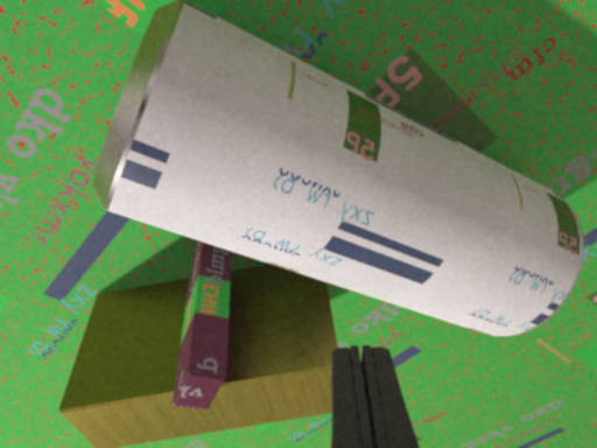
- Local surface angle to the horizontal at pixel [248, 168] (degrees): 23
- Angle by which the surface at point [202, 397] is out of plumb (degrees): 90
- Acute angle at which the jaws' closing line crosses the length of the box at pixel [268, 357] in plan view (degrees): 8
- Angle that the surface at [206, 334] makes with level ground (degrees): 90
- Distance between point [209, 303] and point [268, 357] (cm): 3
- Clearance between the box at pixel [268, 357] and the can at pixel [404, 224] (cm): 2
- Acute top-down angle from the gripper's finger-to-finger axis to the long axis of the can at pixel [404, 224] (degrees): 30
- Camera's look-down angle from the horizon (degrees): 50
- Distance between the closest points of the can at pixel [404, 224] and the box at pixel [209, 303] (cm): 2
